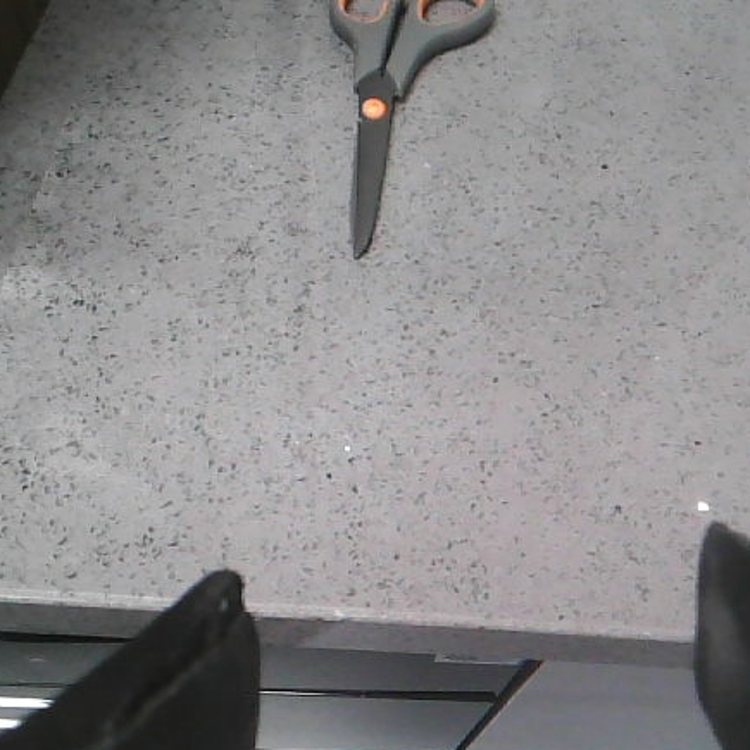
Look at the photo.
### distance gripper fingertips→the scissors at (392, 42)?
357 millimeters

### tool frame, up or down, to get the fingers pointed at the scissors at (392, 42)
up

